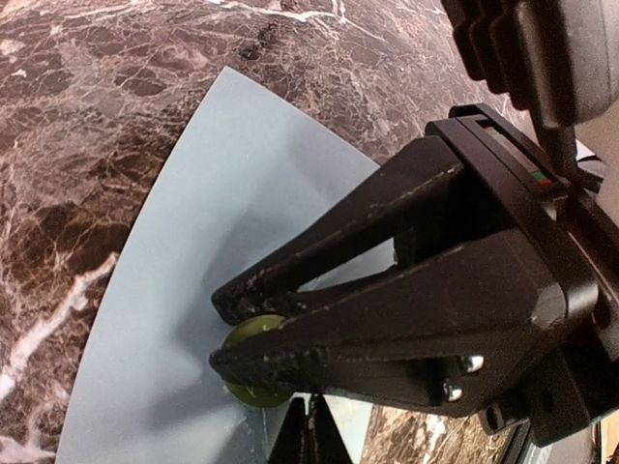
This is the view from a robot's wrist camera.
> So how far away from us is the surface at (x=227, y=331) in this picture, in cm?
I'd say 10.2 cm.
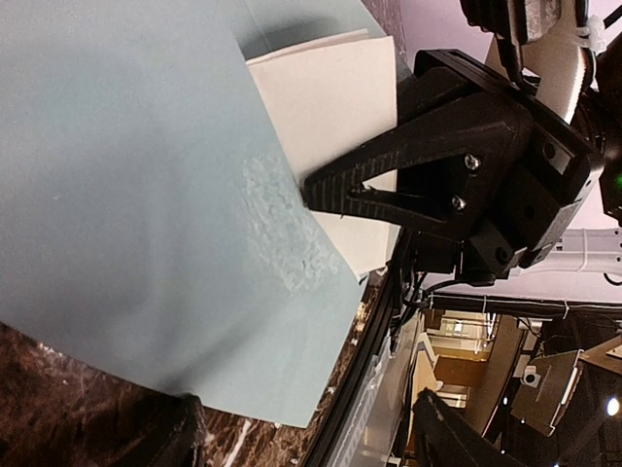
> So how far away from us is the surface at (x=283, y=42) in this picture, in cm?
I'd say 12.3 cm.
